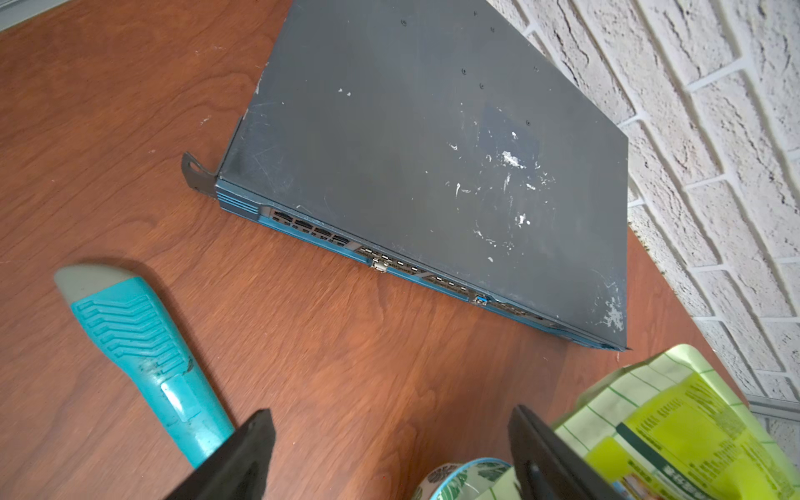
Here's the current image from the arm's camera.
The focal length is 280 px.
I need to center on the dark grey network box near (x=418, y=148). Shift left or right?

right

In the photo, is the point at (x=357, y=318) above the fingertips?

yes

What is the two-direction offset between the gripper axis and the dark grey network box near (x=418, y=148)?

right 2.0 centimeters, then up 5.9 centimeters

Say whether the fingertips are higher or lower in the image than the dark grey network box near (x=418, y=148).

lower

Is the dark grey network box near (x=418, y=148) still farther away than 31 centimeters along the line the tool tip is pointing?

no

